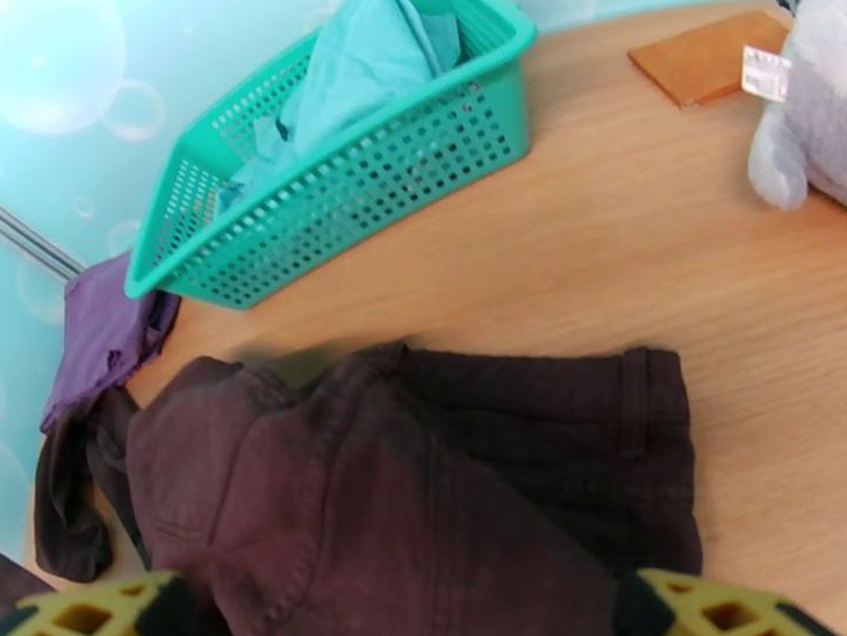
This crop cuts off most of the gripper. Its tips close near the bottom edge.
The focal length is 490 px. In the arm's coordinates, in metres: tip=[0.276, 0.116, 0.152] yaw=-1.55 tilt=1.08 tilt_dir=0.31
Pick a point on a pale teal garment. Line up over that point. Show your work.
Pale teal garment: pixel (379, 50)
Where the gripper would land: (533, 608)
Gap right in the picture ≈ -0.036 m
Gap up in the picture ≈ 0.339 m
Picture right, in the arm's axes = (cos(yaw), sin(yaw)) = (cos(-1.55), sin(-1.55)) = (0.021, -1.000)
Picture up, in the arm's axes = (-sin(yaw), cos(yaw)) = (1.000, 0.021)
Move = gap right · picture right + gap up · picture up = -0.036 · (0.021, -1.000) + 0.339 · (1.000, 0.021) = (0.338, 0.043) m
Target = tip + move = (0.276, 0.116) + (0.338, 0.043) = (0.614, 0.159) m
Length of the move = √(0.338² + 0.043²) = 0.341 m
Lined up already (within 0.02 m)? 0.341 ≥ 0.02, so no
